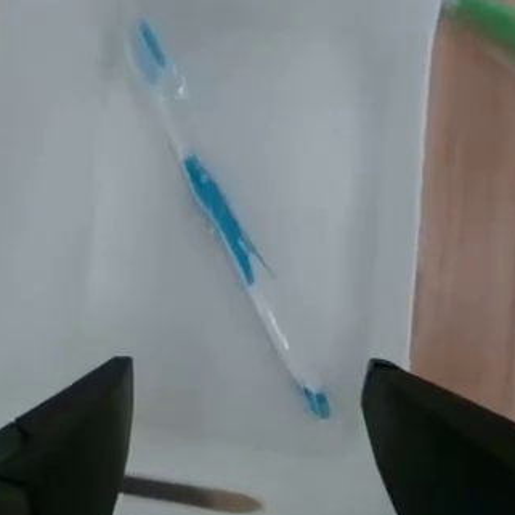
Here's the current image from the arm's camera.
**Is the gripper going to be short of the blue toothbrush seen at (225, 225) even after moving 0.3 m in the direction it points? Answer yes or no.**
No

